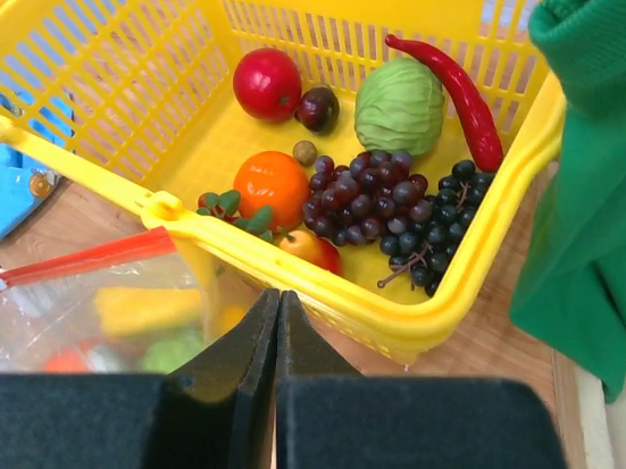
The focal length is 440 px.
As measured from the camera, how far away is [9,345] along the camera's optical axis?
30.4cm

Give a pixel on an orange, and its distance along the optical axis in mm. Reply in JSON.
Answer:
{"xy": [273, 184], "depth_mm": 432}

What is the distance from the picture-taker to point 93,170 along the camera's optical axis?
249 millimetres

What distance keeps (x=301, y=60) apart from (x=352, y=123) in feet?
0.317

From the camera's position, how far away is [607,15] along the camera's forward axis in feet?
0.363

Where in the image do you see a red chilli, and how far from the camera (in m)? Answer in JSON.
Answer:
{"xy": [456, 82], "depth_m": 0.413}

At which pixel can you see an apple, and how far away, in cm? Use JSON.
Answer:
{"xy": [267, 84], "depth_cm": 49.3}

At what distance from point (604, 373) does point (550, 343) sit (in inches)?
2.10

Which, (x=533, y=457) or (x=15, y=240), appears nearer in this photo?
(x=533, y=457)

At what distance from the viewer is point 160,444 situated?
3.3 centimetres

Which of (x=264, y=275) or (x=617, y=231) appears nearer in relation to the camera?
(x=264, y=275)

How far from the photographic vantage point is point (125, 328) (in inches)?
10.42

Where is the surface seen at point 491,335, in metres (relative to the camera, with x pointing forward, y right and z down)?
(0.383, 0.154, 0.087)

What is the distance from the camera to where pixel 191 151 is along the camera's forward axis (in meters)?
0.558

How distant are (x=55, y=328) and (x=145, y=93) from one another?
0.324 m

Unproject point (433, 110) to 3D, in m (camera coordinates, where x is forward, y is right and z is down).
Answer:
(0.410, 0.110, -0.113)

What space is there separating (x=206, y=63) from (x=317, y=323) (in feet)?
1.186

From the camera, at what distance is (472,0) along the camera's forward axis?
365mm

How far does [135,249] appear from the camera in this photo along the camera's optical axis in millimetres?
225

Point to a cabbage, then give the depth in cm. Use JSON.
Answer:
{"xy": [399, 107], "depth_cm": 39.8}

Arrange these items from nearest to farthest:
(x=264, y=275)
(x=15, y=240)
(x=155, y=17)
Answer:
1. (x=264, y=275)
2. (x=155, y=17)
3. (x=15, y=240)
